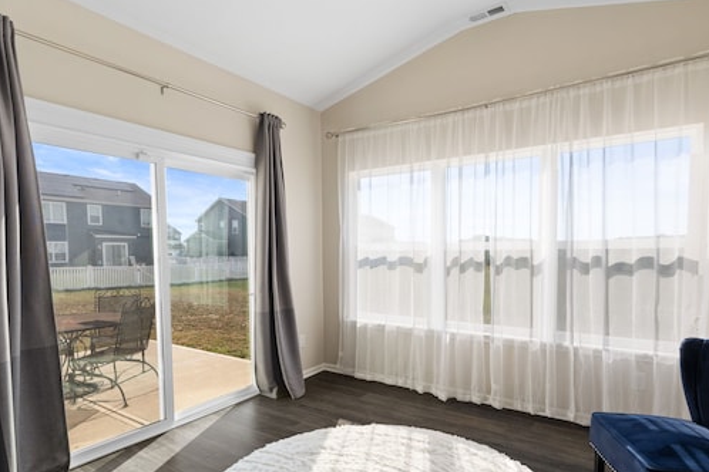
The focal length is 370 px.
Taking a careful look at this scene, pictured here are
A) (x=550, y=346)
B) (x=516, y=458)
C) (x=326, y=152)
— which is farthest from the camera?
(x=326, y=152)

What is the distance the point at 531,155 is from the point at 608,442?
1.96m

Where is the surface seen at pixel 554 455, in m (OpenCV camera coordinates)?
(1.27, 1.39, 2.37)

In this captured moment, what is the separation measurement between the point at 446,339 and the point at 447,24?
107 inches

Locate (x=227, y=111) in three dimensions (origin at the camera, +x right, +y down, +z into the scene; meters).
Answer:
(-1.07, -1.04, 3.10)

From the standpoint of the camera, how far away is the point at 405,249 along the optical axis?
3472 mm

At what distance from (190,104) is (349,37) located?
1.40 metres

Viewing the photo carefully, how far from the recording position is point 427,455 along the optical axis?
7.70ft

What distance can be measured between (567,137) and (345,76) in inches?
79.9

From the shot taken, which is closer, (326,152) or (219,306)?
(219,306)

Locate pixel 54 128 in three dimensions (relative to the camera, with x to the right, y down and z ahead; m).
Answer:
(-1.74, -0.63, 2.15)

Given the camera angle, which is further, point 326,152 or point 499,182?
point 326,152

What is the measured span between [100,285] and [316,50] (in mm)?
2423

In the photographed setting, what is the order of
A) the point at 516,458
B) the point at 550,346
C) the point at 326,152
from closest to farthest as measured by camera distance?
the point at 516,458 → the point at 550,346 → the point at 326,152

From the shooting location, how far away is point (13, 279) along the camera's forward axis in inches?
74.6

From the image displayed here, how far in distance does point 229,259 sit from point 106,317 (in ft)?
3.28

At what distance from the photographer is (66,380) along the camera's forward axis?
2.31m

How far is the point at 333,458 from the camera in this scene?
90.9 inches

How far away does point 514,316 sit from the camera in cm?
295

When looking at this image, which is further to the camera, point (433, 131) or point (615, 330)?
point (433, 131)

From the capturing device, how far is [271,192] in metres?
3.32

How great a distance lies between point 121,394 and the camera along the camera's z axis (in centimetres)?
257

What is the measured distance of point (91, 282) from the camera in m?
2.39
